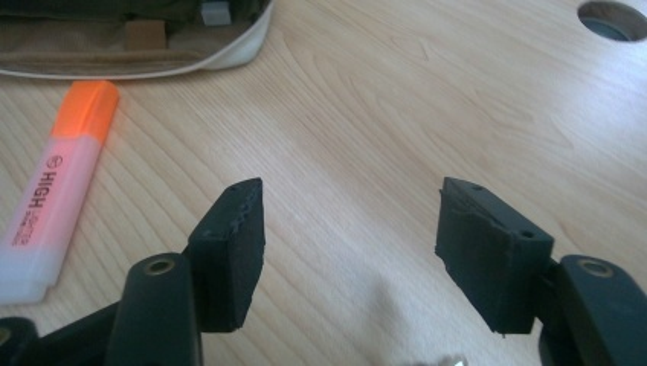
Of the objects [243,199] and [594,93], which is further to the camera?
[594,93]

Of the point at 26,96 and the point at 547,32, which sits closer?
the point at 26,96

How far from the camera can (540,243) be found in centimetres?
6.8

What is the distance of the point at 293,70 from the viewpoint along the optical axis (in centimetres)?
21.1

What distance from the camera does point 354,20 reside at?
23.6 centimetres

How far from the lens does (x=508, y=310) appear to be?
0.073m

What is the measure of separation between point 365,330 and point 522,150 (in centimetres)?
13.0

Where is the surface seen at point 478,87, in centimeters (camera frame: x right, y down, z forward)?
(9.7, -5.9, 20.6)

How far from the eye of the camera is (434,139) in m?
0.186

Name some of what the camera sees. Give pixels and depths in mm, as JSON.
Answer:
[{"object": "case", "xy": [138, 41], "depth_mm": 203}]

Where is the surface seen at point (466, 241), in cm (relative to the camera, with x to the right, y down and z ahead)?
(3.7, 1.5, 8.6)

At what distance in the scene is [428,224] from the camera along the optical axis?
161 millimetres

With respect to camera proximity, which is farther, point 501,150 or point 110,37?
point 110,37

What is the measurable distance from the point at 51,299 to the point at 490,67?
26.9 centimetres

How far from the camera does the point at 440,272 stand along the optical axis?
0.150 metres

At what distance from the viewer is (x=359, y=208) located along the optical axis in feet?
0.540

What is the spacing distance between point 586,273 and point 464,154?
125 millimetres

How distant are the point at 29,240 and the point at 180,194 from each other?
6.2cm
